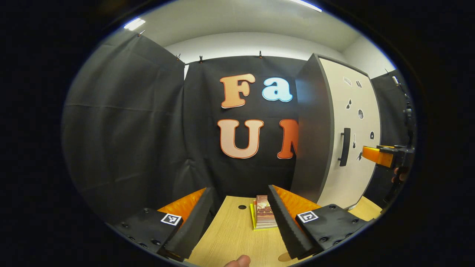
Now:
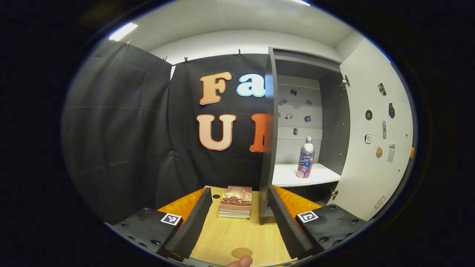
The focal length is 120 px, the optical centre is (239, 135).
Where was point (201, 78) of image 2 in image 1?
[221, 79]
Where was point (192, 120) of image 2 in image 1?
[211, 125]
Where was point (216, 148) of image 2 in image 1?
[241, 156]
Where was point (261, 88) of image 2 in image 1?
[287, 93]
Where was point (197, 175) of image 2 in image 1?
[215, 186]
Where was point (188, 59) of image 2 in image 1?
[203, 58]
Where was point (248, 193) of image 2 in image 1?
hidden
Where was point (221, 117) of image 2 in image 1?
[247, 122]
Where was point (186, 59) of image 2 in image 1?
[201, 58]
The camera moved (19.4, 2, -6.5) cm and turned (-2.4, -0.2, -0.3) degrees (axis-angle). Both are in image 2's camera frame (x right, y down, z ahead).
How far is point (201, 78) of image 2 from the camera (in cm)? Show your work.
Same point in image 1: (221, 79)
Lens distortion: too large to triangulate
Estimated depth ≈ 90.3 cm
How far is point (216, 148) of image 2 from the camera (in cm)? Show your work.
Same point in image 1: (241, 156)
Lens distortion: small
Without the rotation = (241, 156) rotated by (2.4, 0.2, 0.3) degrees = (241, 151)
Parallax in x = 241 − 216 = 25 px
Pixels from centre = 241 − 239 = 2 px
Depth = (focal length × move right − pixels from centre × move ahead) / parallax = (120 × 19.4 − 2 × (-6.5)) / 25 = (2328 − (-13)) / 25 = 2341 / 25 = 93.6 cm
